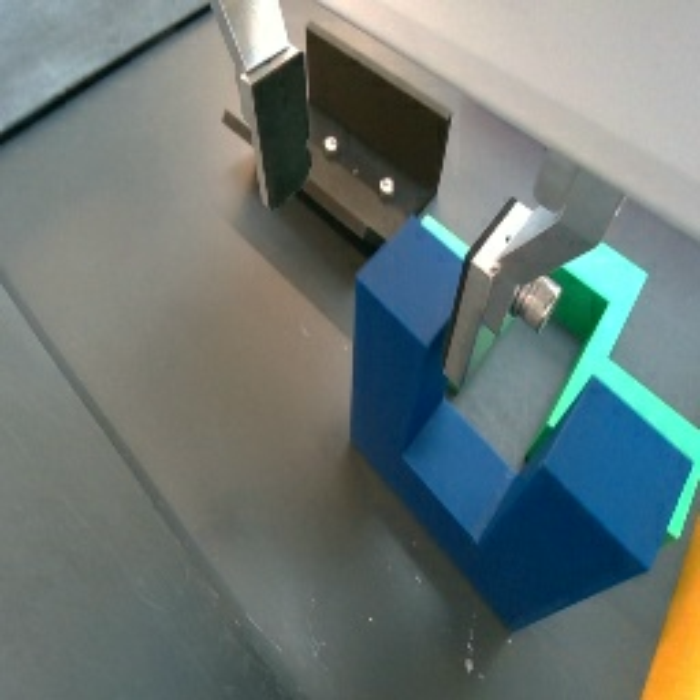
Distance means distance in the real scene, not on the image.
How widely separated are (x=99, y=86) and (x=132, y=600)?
0.32 metres

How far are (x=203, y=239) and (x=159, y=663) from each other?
191mm

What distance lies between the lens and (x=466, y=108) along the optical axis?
0.34 meters

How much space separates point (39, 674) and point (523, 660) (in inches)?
7.17

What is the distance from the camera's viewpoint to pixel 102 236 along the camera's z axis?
0.28m

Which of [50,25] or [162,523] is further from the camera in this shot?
[50,25]

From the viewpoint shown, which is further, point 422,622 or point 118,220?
point 118,220

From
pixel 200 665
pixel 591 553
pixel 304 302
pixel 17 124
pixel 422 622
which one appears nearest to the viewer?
pixel 591 553

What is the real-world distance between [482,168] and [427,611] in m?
0.23

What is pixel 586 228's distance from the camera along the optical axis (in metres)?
0.09

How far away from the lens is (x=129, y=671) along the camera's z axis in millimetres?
146

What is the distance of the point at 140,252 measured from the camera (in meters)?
0.28

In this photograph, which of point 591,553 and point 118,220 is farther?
point 118,220

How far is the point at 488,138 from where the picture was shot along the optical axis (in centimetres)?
32.5

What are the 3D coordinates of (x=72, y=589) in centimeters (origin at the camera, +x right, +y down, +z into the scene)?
(-9.9, 6.6, 15.5)

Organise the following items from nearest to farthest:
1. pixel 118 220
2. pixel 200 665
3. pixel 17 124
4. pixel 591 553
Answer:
pixel 591 553 → pixel 200 665 → pixel 118 220 → pixel 17 124

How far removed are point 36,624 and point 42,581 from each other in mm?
13

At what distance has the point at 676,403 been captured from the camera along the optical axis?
0.768 ft

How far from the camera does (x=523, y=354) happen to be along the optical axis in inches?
9.69

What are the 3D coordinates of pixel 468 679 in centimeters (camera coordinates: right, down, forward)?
(5.4, 10.5, 18.0)

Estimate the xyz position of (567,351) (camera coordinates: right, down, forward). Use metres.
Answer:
(0.131, 0.001, 0.247)

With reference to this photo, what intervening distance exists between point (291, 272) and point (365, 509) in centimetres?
12.1

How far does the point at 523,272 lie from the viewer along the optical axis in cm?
10.2
